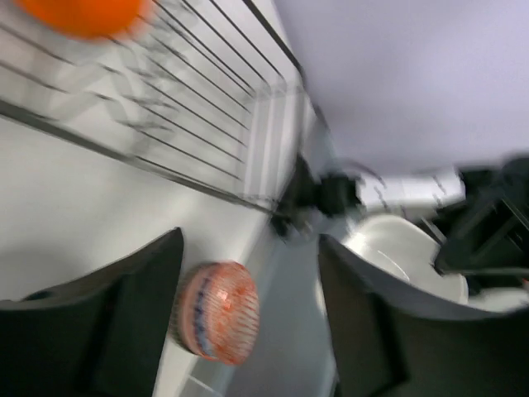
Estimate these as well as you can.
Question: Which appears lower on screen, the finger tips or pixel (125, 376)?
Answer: pixel (125, 376)

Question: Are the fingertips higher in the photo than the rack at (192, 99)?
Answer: no

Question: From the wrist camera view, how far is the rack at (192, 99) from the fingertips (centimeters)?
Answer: approx. 37cm

